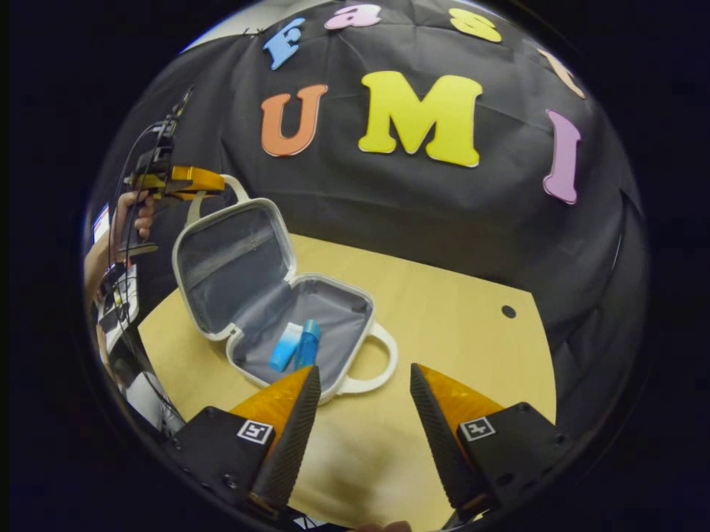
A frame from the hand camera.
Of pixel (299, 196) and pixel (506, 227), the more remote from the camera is pixel (299, 196).
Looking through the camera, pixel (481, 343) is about 0.470 metres away.
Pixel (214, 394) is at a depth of 0.323 metres.
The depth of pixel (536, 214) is 0.566 metres.
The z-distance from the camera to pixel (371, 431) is 0.296 metres.
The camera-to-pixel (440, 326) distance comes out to 0.520 metres.
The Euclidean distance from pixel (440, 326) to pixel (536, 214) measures 0.487 metres.
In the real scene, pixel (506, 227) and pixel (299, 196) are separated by 0.651 metres, point to point.
